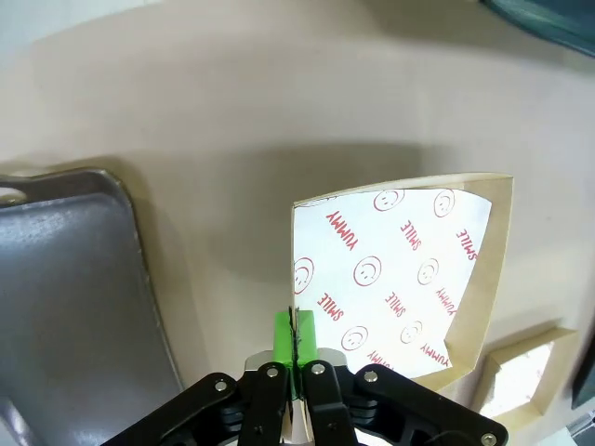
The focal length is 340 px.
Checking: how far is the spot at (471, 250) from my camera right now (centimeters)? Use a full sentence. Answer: The depth of the spot at (471, 250) is 18 cm.
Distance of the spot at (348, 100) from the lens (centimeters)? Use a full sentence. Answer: The distance between the lens and the spot at (348, 100) is 20 cm.
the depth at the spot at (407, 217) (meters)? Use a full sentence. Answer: The spot at (407, 217) lies at roughly 0.16 m from the camera.
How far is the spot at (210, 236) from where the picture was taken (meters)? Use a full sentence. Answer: In camera coordinates, the spot at (210, 236) has a depth of 0.22 m.
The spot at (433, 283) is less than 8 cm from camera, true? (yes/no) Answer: No
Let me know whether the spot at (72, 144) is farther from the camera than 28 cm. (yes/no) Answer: No
